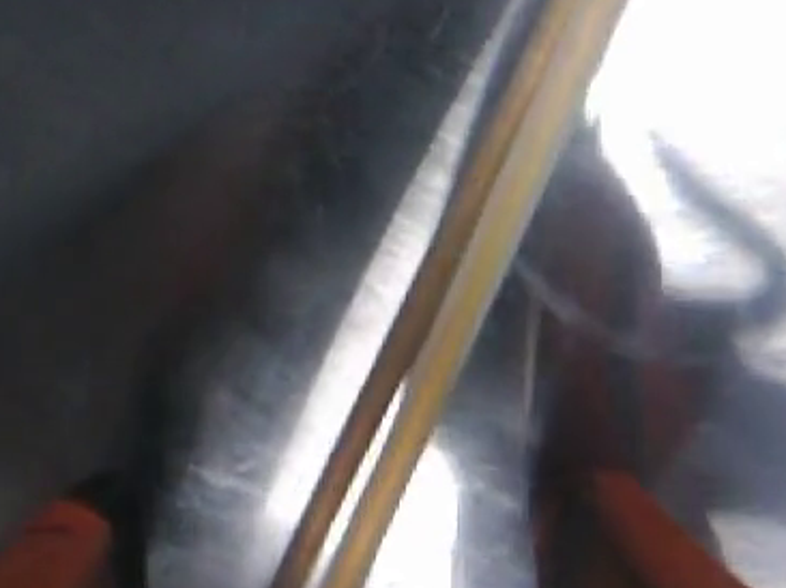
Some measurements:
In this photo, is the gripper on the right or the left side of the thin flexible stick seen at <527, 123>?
Left.
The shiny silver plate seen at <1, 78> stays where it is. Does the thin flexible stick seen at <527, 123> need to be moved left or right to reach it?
Left.
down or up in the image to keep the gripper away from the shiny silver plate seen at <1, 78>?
Down.
